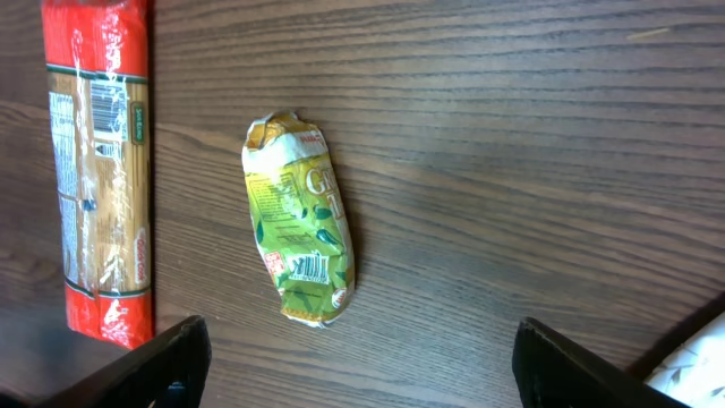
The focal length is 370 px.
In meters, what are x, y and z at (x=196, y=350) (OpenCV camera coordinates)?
(-0.039, 0.036, 0.089)

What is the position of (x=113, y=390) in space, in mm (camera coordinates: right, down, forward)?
(-41, 31, 60)

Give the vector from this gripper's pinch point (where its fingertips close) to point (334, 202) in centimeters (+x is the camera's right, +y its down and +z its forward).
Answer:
(-1.5, -3.5, 13.8)

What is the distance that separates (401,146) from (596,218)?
0.405 feet

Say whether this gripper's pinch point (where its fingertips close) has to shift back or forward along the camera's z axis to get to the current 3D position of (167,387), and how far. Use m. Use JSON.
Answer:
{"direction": "back", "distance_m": 0.019}

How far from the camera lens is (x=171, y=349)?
0.252ft

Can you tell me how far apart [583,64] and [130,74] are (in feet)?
0.99

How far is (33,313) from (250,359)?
282mm

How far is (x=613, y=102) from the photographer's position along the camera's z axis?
20.0cm

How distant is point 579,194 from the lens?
0.702 ft

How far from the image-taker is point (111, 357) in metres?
0.38

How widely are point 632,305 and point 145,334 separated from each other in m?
0.39

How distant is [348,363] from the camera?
0.29m

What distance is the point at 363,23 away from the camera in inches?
9.15

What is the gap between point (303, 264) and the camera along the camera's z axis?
0.770 feet

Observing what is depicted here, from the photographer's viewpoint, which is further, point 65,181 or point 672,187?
point 65,181

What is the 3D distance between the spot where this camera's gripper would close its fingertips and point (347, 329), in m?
0.20

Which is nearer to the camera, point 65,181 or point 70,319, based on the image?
point 65,181

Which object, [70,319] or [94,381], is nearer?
[94,381]

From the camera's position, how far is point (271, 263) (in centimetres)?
24.6

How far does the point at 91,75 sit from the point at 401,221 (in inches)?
9.92

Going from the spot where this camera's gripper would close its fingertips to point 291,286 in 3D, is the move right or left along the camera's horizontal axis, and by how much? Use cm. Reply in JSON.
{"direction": "left", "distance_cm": 4.4}

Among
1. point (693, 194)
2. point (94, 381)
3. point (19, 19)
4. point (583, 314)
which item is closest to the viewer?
point (94, 381)

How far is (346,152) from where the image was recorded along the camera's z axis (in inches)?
9.98

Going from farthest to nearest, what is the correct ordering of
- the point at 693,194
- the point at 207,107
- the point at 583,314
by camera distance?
the point at 207,107
the point at 583,314
the point at 693,194

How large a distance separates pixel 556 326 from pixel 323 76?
22.4cm

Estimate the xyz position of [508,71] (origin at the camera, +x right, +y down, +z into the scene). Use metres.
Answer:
(0.087, -0.076, 0.213)
